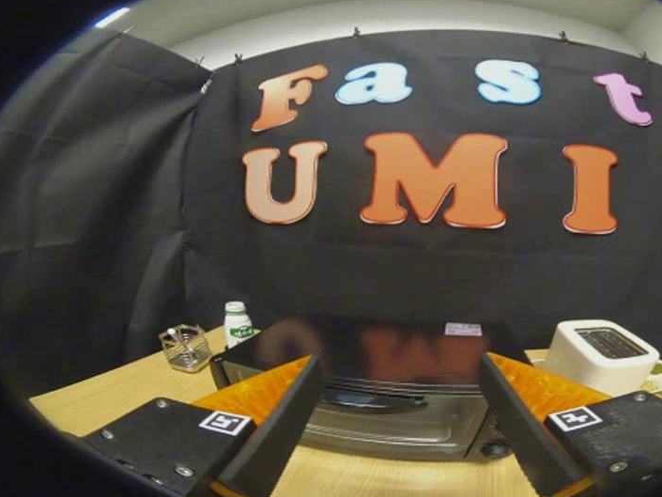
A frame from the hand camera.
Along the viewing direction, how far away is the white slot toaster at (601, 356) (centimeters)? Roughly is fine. ~24 centimeters
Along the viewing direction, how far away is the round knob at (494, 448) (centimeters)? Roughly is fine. ~22 centimeters
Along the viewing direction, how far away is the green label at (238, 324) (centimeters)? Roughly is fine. ~54 centimeters
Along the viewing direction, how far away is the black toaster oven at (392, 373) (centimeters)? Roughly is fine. ~30 centimeters
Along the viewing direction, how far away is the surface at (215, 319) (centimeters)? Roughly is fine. ~95 centimeters
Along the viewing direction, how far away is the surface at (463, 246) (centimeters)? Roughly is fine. ~60 centimeters
